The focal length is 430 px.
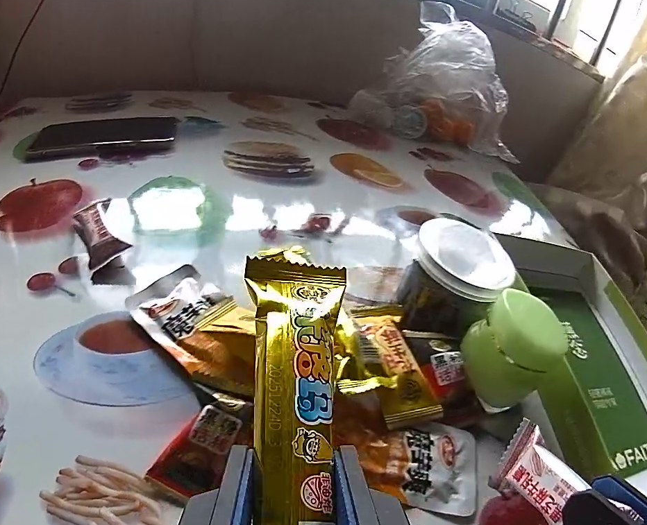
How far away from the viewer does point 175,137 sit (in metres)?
0.433

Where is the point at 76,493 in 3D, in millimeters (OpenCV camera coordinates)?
(-115, 102, 151)

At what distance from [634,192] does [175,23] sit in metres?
0.840

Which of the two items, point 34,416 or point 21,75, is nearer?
point 34,416

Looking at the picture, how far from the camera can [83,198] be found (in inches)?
12.60

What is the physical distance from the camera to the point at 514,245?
353mm

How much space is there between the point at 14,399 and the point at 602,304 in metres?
0.484

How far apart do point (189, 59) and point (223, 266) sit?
1.418ft

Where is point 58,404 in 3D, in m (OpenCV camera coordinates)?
(-0.138, 0.069, 0.182)

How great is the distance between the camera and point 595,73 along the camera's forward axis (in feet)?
2.263

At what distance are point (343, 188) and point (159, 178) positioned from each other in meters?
0.172

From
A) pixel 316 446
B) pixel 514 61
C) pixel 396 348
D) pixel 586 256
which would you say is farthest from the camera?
pixel 514 61

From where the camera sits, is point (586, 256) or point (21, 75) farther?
point (21, 75)

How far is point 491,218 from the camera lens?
450 millimetres

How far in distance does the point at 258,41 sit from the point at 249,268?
546mm

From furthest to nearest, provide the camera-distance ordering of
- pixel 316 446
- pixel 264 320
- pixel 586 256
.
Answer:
pixel 586 256 > pixel 264 320 > pixel 316 446

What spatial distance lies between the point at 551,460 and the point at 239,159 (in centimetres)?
37.0

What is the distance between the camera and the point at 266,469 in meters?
0.098

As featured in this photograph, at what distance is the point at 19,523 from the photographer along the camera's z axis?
130mm

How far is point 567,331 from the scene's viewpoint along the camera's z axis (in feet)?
1.067

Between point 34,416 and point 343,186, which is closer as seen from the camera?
point 34,416

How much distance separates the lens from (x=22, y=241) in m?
0.267

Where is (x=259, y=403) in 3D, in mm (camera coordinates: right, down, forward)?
(-17, 38, 109)
